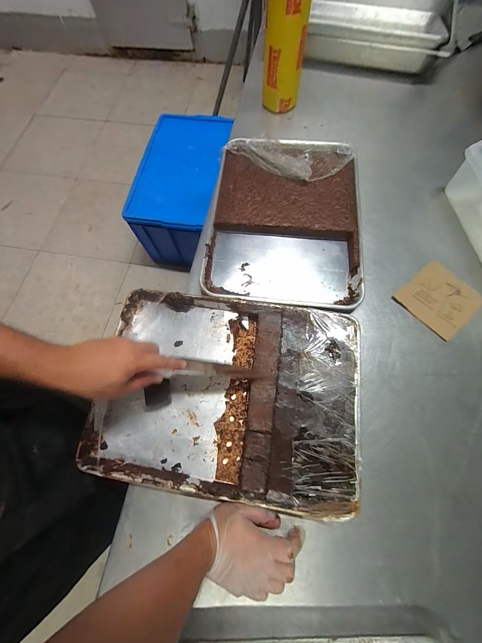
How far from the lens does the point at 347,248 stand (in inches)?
21.54

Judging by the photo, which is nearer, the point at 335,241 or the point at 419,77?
the point at 335,241

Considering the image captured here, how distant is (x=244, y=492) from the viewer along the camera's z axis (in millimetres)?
374

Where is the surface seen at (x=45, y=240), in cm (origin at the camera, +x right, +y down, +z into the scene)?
(-116.5, -48.5, 148.6)

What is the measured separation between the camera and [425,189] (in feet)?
2.033

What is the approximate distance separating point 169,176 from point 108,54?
1.557 m

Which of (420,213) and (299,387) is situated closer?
(299,387)

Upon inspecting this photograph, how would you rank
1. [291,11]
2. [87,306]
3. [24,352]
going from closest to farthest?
[24,352], [291,11], [87,306]

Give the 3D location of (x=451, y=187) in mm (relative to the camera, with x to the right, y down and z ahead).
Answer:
(474, -300, 560)

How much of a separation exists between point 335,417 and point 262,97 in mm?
843

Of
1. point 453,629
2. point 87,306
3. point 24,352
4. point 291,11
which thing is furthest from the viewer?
point 87,306

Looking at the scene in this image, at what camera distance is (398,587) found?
35.2 cm

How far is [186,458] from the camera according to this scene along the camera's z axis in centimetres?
42.1

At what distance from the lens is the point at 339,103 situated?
2.340 feet

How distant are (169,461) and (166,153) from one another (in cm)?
137.9

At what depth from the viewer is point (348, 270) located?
0.534 meters

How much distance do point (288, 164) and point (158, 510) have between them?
2.408 ft

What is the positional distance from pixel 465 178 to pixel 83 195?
193.3cm

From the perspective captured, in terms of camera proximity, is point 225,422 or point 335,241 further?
point 335,241

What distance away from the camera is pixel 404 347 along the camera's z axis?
472mm

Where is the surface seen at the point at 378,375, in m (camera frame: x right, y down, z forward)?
(0.252, 0.099, 0.457)

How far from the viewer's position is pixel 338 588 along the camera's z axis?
356 millimetres

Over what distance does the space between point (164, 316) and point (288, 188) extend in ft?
1.327
